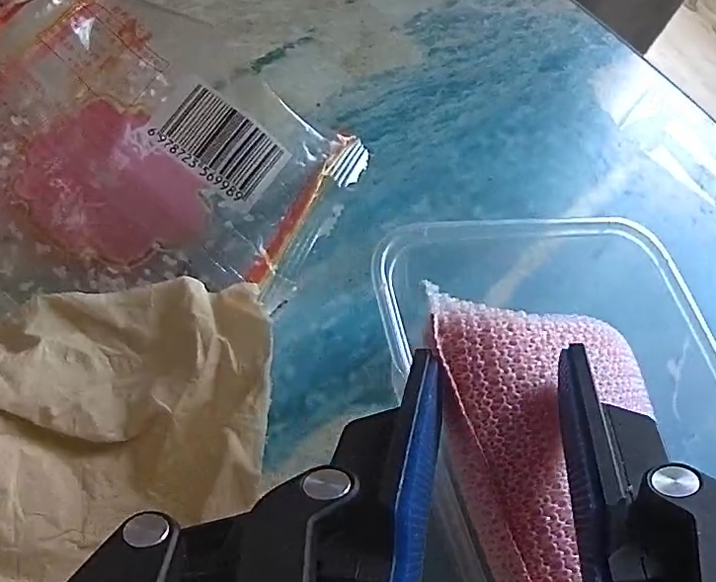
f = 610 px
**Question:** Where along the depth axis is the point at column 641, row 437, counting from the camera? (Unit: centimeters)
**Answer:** About 8.7 centimeters from the camera.

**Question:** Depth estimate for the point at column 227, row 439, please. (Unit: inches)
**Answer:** The point at column 227, row 439 sits about 5.7 inches away.

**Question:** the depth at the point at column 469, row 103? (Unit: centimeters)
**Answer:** Somewhere near 28.1 centimeters.

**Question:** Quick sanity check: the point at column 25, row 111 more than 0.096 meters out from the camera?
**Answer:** yes

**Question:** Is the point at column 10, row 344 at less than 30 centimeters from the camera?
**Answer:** yes

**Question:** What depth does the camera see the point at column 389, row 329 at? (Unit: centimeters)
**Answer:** 20.5 centimeters or so.

